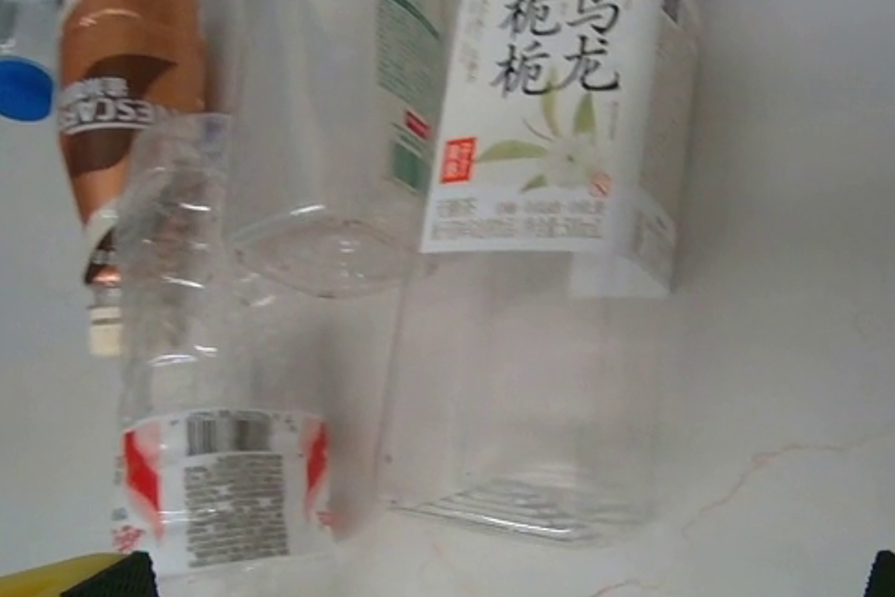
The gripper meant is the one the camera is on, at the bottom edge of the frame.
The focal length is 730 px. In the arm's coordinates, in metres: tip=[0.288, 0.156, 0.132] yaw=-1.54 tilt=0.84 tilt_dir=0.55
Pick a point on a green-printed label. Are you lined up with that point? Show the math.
Green-printed label: at (410, 39)
Where the gripper would land if it went straight down: (723, 552)
Offset right in the image ≈ -0.078 m
Offset up in the image ≈ 0.154 m
Image right, in the arm's axes = (cos(yaw), sin(yaw)) = (cos(-1.54), sin(-1.54)) = (0.031, -1.000)
Image up, in the arm's axes = (-sin(yaw), cos(yaw)) = (1.000, 0.031)
Move = offset right * image right + offset up * image up = -0.078 * (0.031, -1.000) + 0.154 * (1.000, 0.031) = (0.152, 0.083) m
New position = tip + move = (0.288, 0.156) + (0.152, 0.083) = (0.440, 0.239) m
Distance to move = sqrt(0.152^2 + 0.083^2) = 0.173 m
Lined up (within 0.02 m)? 0.173 >= 0.02, so no
